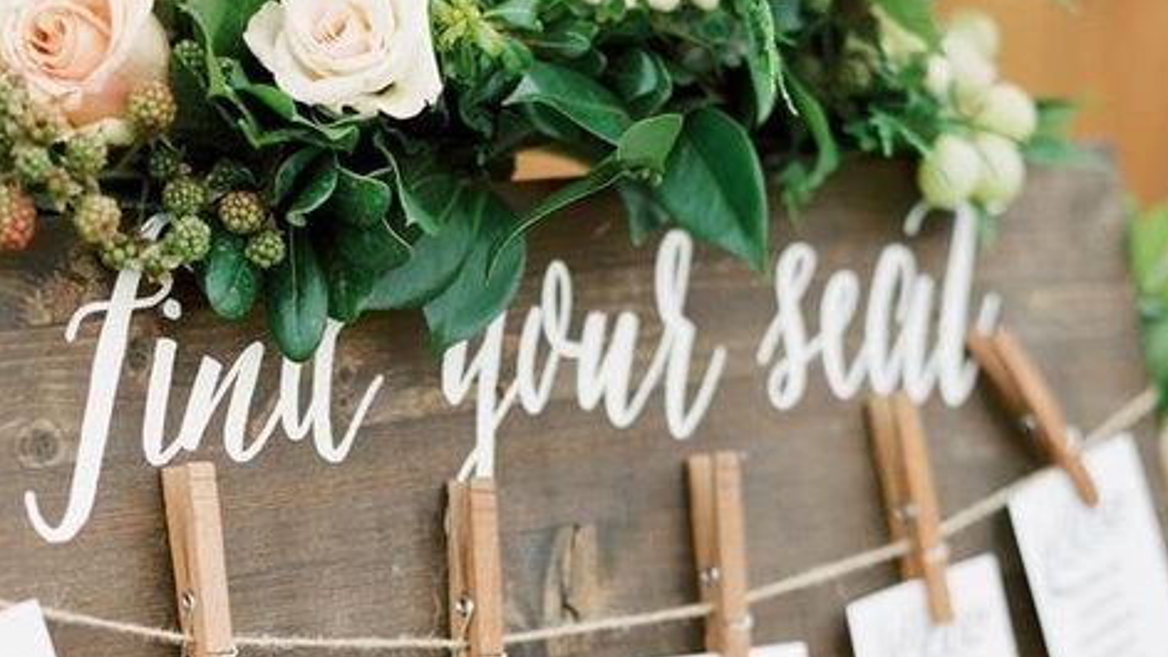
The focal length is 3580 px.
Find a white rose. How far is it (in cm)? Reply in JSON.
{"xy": [353, 35], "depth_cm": 100.0}
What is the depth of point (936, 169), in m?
1.212
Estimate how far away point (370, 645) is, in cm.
106.3
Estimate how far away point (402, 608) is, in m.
1.074
